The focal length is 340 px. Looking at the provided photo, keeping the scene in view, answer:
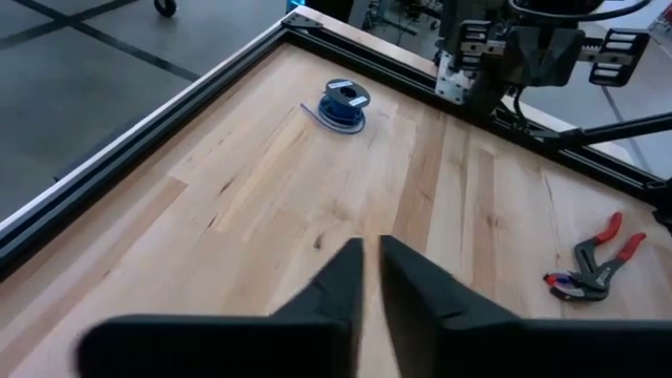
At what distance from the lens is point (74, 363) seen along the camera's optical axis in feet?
0.763

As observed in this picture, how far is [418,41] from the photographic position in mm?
2701

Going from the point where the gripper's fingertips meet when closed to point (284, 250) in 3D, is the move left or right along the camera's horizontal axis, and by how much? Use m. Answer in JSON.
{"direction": "left", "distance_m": 0.063}

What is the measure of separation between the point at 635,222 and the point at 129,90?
1.809 m

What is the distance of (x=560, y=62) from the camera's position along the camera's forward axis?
0.353m

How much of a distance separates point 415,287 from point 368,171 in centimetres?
37.9

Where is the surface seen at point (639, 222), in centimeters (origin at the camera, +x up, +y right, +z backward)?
(-4.9, 48.9, -54.5)

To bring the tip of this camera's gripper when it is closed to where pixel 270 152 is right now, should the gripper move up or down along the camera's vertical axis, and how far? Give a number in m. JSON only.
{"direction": "up", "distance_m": 0.067}

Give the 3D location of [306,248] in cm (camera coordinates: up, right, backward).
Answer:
(-5.7, -3.2, -34.5)

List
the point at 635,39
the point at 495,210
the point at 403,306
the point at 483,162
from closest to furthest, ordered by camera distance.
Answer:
the point at 403,306
the point at 635,39
the point at 495,210
the point at 483,162

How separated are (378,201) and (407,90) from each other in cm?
27.4

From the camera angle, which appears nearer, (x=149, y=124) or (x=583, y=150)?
(x=149, y=124)

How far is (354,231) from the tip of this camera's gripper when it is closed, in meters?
0.267

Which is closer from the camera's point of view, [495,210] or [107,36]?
[495,210]

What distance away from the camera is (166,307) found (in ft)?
0.897

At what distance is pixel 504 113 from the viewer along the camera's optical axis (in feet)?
1.996

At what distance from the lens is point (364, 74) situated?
60.3 centimetres

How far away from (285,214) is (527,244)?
315 millimetres

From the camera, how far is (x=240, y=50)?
20.86 inches

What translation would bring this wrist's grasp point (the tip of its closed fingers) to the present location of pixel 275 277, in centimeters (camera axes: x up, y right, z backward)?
(-6.1, -6.8, -20.6)

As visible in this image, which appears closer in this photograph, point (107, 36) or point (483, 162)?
point (483, 162)

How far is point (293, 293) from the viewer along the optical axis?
1.019ft

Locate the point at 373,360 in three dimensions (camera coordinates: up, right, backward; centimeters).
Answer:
(-14.5, 3.0, -29.0)

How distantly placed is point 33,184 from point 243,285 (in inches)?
49.14

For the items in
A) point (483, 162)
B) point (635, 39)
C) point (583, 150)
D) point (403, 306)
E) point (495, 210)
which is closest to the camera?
point (403, 306)

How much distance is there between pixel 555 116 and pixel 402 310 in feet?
9.865

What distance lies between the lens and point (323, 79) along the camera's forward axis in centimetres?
56.3
